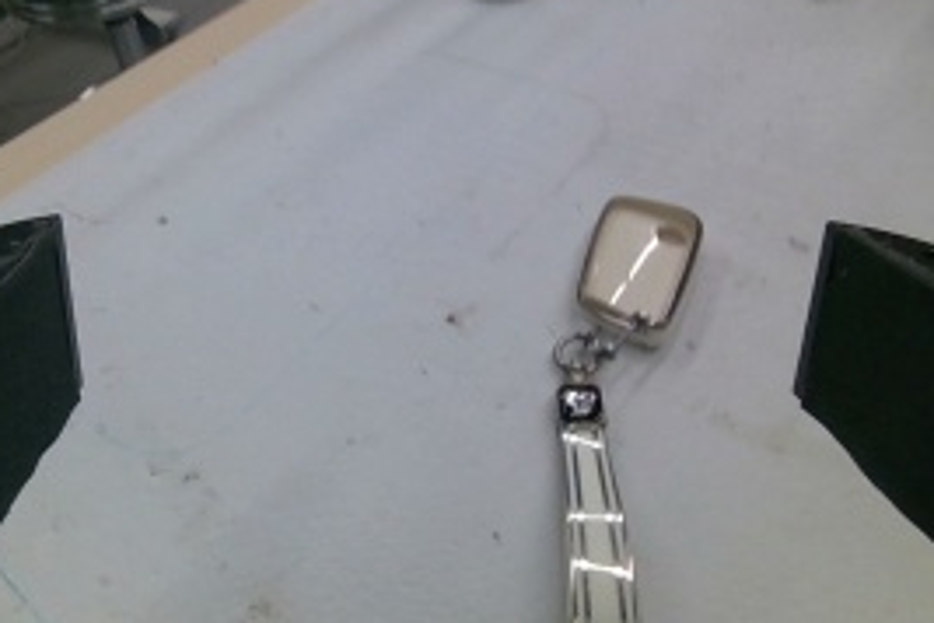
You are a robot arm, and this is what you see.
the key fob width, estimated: 4.0 cm
